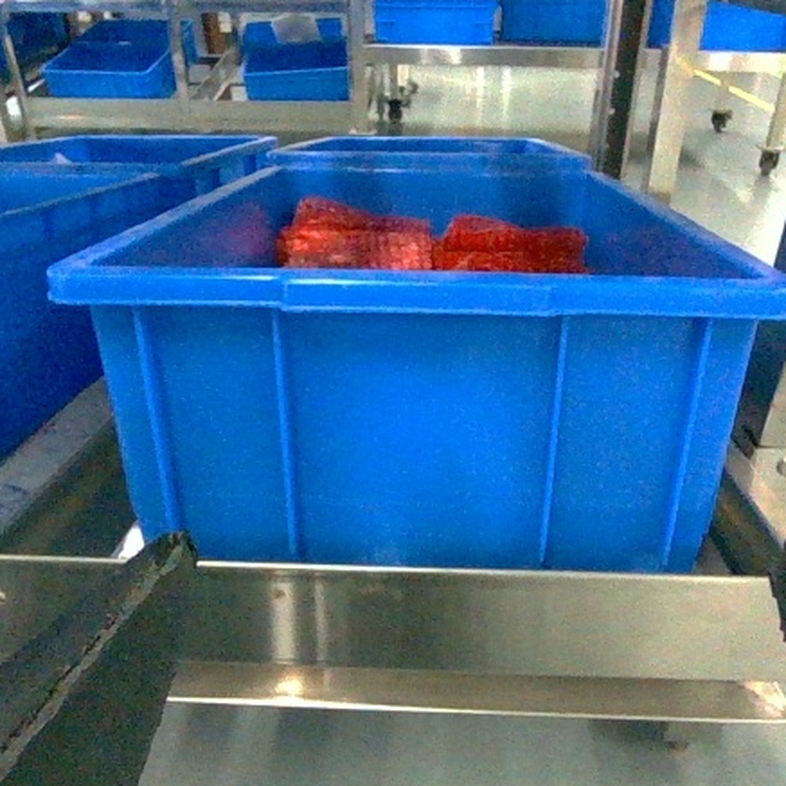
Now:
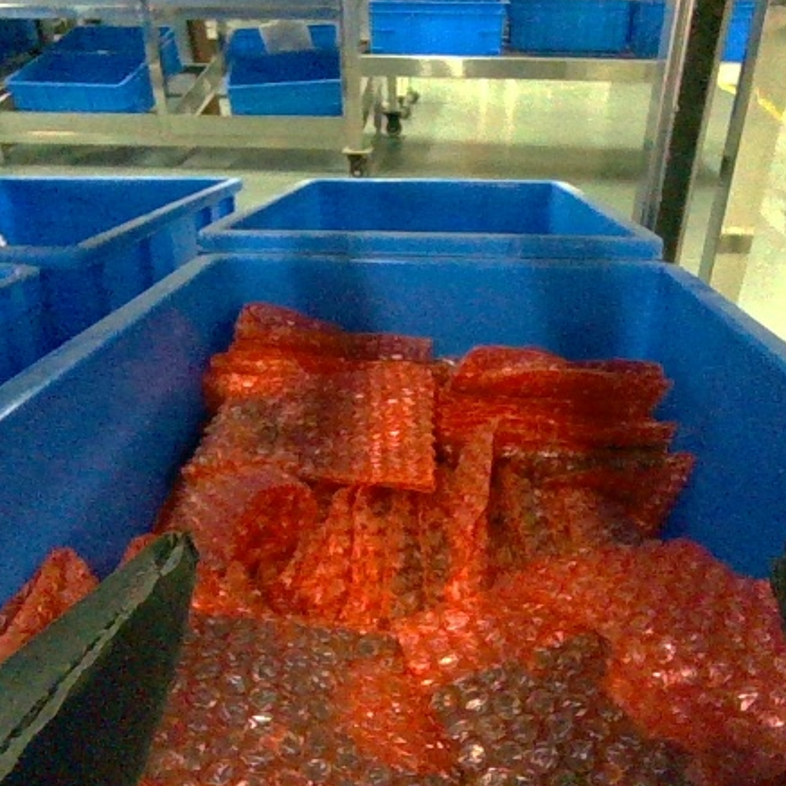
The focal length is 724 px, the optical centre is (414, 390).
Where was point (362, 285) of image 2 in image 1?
[381, 187]
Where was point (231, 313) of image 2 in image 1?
[290, 206]
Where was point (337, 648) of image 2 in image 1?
hidden
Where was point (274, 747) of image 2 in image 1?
hidden
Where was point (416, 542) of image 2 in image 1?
hidden
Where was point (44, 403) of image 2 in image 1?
[210, 210]
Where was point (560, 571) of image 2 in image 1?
hidden
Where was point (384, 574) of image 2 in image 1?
hidden
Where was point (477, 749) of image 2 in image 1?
hidden
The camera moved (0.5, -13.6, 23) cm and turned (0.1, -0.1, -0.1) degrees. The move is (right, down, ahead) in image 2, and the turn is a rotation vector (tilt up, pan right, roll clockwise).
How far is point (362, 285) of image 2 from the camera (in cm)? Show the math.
Match in image 1: (381, 187)
Lens distortion: small
Corrected for the turn = (381, 187) rotated by (-0.1, 0.1, 0.1) degrees = (383, 188)
Parallax in y = 188 - 285 = -97 px
Pixels from centre = 188 - 390 = -202 px
Depth = (focal length * move down - pixels from centre * move ahead) / parallax = (724 * (-13.6) - (-202) * 23) / (-97) = (-9846.4 - (-4646)) / (-97) = -5200.4 / (-97) = 53.6 cm
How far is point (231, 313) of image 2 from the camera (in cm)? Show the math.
Match in image 1: (290, 206)
Lens distortion: small
Corrected for the turn = (290, 206) rotated by (-0.1, 0.1, 0.1) degrees = (292, 207)
Parallax in y = 207 - 313 = -106 px
Pixels from centre = 207 - 390 = -183 px
Depth = (focal length * move down - pixels from centre * move ahead) / parallax = (724 * (-13.6) - (-183) * 23) / (-106) = (-9846.4 - (-4209)) / (-106) = -5637.4 / (-106) = 53.2 cm
